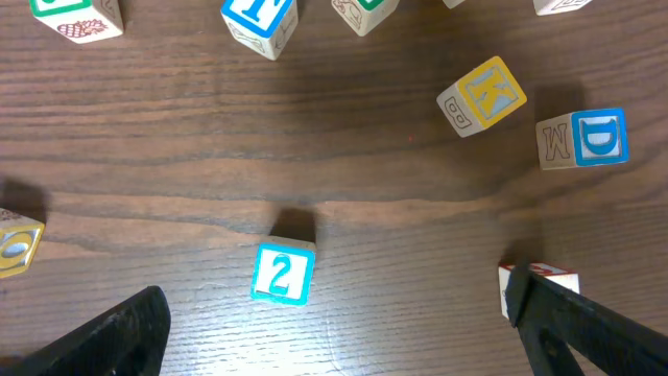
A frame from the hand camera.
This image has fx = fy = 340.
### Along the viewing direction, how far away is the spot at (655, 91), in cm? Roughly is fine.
~22 centimeters

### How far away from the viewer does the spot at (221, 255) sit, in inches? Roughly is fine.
~8 inches

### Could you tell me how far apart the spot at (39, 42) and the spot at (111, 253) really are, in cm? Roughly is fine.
~13 centimeters

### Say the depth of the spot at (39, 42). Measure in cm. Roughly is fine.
~20 centimeters

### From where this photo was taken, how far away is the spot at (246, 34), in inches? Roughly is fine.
~7 inches

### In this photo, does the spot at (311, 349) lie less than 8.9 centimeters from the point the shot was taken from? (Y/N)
N

